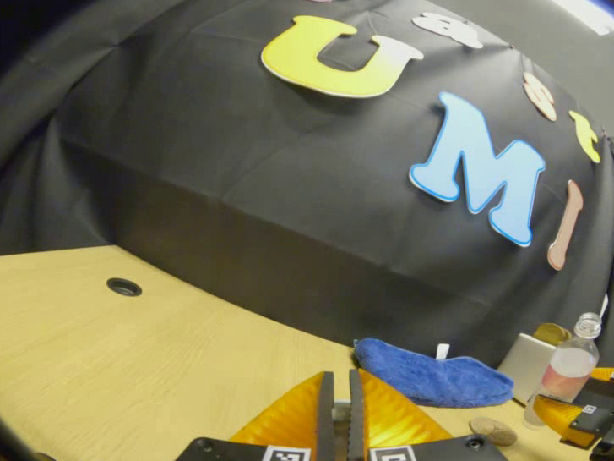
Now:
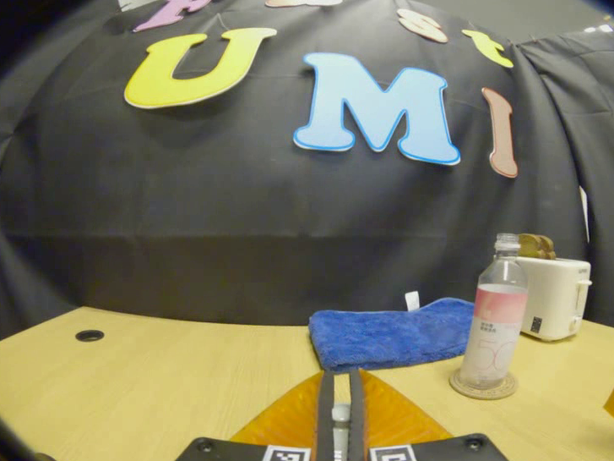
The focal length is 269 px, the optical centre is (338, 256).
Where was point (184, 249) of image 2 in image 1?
[263, 235]
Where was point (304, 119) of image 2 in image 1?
[423, 157]
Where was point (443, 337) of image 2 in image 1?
[467, 390]
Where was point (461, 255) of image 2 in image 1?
[494, 325]
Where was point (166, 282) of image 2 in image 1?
[227, 260]
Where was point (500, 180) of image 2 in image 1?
[548, 270]
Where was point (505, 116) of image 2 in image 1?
[575, 211]
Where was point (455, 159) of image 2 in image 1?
[526, 242]
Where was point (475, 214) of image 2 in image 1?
[520, 292]
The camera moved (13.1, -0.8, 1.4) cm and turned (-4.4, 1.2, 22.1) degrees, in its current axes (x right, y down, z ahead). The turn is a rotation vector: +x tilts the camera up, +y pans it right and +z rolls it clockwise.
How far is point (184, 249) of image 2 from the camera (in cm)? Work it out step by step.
Match in image 1: (263, 235)
Lens distortion: too large to triangulate
Depth: about 44.2 cm
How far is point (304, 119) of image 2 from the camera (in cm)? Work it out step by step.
Match in image 1: (423, 157)
Lens distortion: too large to triangulate
Depth: about 47.5 cm
